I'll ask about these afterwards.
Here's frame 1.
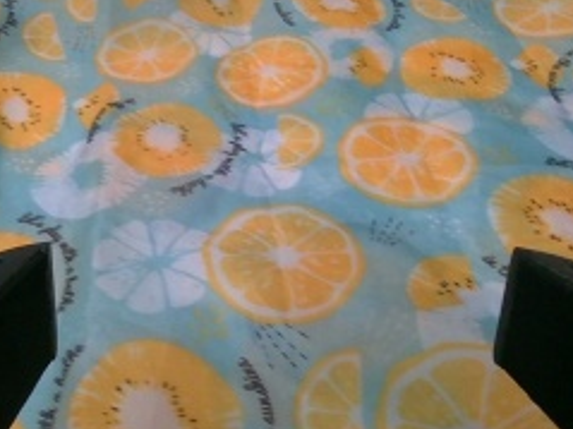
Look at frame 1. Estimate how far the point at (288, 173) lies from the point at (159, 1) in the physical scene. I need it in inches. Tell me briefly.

roughly 6 inches

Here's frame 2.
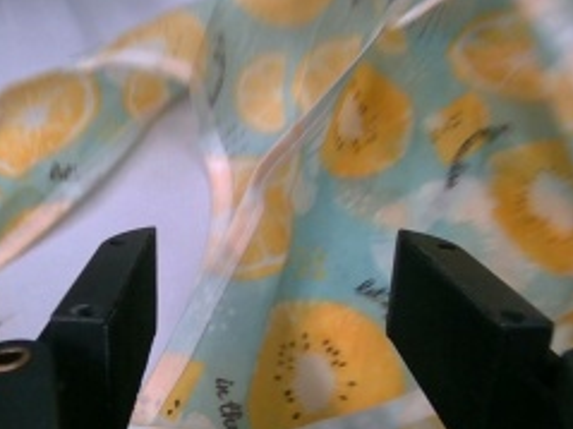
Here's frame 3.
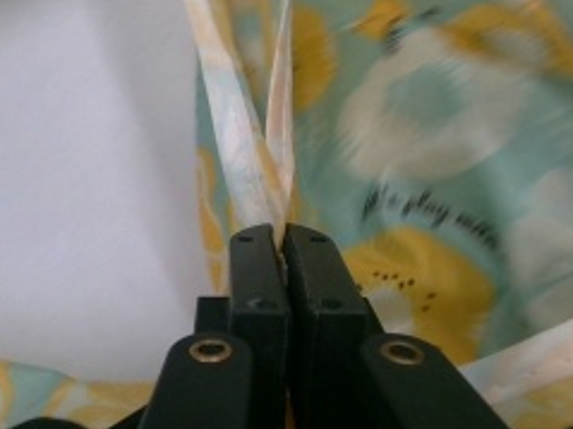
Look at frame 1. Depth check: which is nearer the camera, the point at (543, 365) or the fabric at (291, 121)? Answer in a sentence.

Pretty sure it's the point at (543, 365).

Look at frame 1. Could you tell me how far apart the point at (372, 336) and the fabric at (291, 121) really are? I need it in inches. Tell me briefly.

Approximately 4 inches.

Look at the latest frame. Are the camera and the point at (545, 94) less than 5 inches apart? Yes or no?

no

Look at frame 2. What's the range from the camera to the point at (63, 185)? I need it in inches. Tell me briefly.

Close to 7 inches.

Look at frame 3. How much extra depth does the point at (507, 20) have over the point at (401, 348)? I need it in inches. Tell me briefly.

Something like 4 inches.

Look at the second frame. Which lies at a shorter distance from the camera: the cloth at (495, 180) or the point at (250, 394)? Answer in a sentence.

The closer one is the point at (250, 394).

